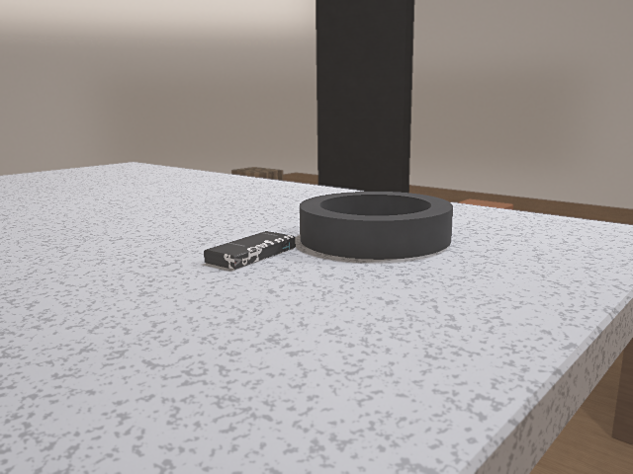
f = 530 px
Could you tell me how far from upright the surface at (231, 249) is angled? 90°
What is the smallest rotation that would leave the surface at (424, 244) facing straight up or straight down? 90°
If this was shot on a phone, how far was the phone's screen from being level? 76°
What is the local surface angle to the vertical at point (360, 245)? 0°
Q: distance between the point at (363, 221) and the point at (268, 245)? 6 centimeters
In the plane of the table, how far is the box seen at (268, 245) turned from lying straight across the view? 54°
